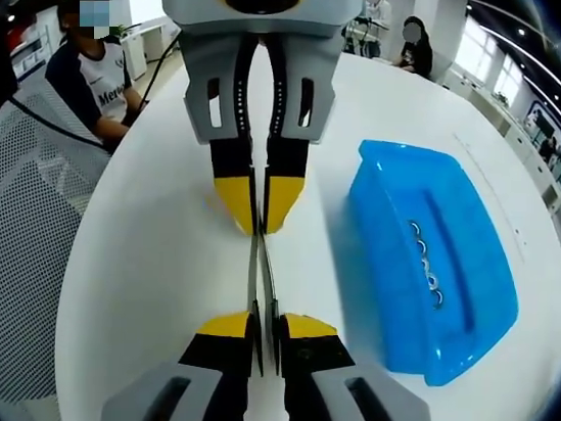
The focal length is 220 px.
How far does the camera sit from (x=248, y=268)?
14.0 cm

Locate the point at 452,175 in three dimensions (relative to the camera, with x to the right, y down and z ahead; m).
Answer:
(0.171, -0.036, 0.163)

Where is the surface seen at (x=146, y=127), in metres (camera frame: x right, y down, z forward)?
(-0.173, -0.111, 0.228)

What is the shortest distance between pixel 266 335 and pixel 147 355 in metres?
0.080

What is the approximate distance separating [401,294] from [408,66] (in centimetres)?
226.6

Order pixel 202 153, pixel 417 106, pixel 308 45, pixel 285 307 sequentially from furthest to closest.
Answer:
pixel 417 106
pixel 202 153
pixel 285 307
pixel 308 45

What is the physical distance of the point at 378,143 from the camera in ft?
0.490

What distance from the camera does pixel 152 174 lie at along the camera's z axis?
0.593 ft

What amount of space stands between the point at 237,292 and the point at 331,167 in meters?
0.144

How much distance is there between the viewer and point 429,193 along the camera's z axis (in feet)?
0.627

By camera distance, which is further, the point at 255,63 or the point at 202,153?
the point at 255,63

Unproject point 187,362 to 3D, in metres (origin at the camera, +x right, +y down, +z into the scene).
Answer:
(-0.031, 0.051, 0.055)

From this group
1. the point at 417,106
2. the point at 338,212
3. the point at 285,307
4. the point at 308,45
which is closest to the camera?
the point at 308,45

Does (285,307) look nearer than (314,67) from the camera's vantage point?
No

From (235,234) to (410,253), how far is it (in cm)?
11.6

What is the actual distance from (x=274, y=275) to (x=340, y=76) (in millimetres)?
431

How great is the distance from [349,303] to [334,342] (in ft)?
0.209

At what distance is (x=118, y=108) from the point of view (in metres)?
0.513

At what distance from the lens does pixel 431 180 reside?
18.3 centimetres

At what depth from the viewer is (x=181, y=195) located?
16.9cm

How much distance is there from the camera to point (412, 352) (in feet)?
0.274

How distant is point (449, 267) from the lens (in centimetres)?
14.8

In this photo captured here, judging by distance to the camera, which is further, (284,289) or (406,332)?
(284,289)
